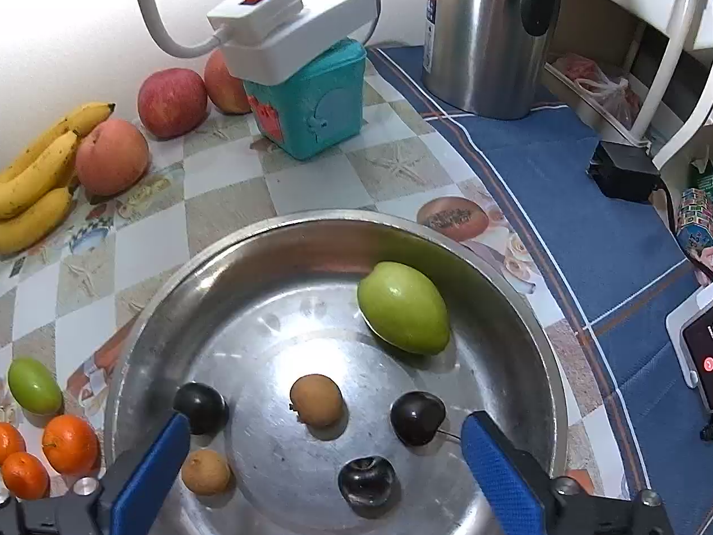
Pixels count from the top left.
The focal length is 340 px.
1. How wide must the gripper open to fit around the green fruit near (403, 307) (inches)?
1.5 in.
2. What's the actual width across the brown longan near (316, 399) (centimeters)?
2.5 cm.
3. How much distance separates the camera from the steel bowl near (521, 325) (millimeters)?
152 mm.
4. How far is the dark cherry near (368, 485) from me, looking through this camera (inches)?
5.5 in.
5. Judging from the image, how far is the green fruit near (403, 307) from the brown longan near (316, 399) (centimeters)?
6.0 cm.
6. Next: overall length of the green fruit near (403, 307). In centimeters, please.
5.3 cm.
